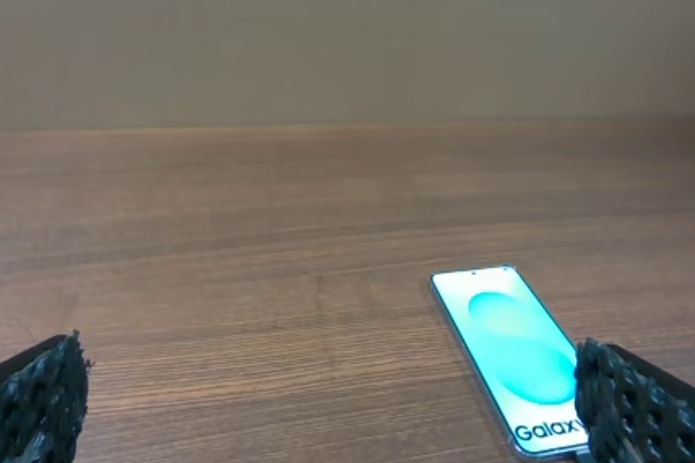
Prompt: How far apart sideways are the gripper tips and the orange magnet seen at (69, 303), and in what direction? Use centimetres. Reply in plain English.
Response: I can't answer that: there isn't an orange magnet in the photo.

